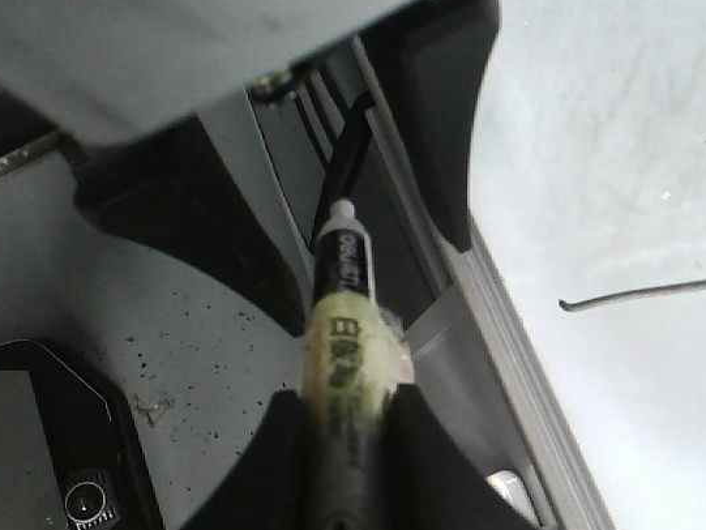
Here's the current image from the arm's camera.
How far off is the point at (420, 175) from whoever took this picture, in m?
0.161 m.
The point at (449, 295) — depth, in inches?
15.1 in.
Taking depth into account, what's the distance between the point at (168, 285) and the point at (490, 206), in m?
0.904 m.
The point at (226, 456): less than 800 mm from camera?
No.
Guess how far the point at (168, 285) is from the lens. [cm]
109.7 cm.
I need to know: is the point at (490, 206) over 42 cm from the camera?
No.
